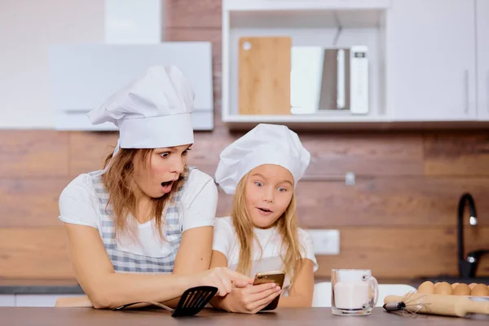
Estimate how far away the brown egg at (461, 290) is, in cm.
125.4
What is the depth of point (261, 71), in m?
2.70
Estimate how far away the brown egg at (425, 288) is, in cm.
127.9
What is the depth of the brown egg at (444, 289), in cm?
126.4
